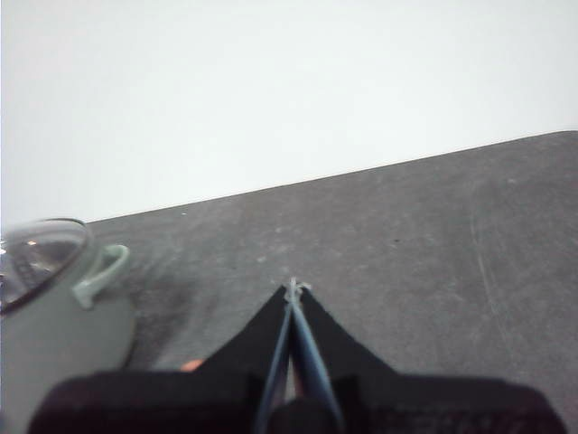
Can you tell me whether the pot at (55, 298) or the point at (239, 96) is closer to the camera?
Looks like the pot at (55, 298).

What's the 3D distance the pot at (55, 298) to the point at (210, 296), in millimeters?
I get 197 millimeters.

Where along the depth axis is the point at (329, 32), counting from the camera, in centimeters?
The depth is 66.9 centimeters.

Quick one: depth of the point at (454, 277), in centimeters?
I'd say 43.5 centimeters.

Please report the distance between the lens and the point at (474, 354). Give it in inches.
Roughly 13.4 inches.

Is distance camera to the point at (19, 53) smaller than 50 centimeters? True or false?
False

